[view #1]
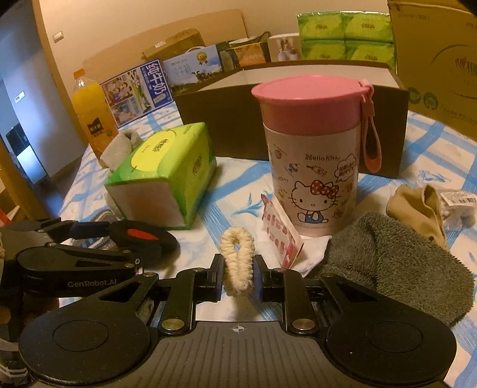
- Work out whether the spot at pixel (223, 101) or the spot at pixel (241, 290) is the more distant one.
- The spot at pixel (223, 101)
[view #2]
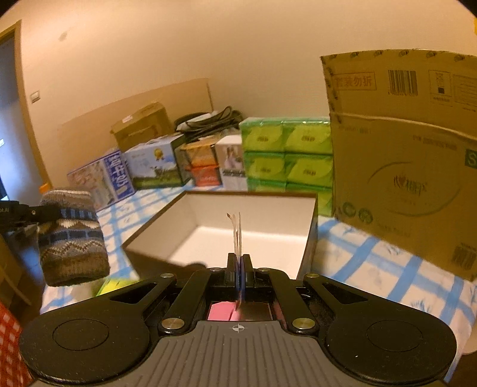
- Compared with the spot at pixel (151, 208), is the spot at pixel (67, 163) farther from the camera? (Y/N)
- Y
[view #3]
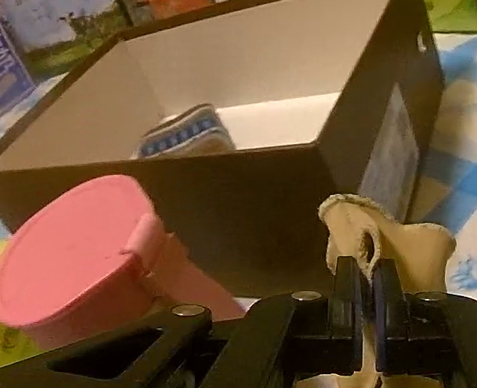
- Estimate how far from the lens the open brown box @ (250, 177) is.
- 26.6 cm
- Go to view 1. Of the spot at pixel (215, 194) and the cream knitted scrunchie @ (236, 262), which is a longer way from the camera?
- The spot at pixel (215, 194)
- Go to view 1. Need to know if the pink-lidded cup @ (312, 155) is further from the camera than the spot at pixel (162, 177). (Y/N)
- N
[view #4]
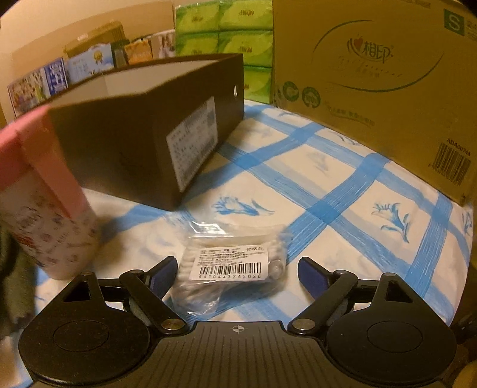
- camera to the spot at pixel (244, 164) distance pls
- 26.8 cm
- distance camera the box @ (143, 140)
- 16.0 cm
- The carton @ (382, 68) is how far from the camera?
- 21.3 cm
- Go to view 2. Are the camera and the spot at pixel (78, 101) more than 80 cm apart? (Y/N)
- Y
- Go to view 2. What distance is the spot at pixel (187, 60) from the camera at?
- 160.9 cm
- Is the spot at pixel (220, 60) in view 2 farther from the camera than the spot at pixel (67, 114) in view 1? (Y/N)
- N
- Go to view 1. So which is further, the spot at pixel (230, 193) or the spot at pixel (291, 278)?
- The spot at pixel (230, 193)
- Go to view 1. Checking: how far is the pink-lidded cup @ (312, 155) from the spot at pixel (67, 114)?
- 299.0 cm
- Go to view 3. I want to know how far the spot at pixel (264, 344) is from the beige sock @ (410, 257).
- 6.9 cm
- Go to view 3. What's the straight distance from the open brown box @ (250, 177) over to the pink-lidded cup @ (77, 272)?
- 9.7 cm
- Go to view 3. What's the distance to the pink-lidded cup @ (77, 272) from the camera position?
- 21.7 cm
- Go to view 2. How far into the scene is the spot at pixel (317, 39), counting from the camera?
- 80.3 cm
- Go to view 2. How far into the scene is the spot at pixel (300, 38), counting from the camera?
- 87.6 cm
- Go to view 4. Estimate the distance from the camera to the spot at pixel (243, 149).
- 29.5 cm
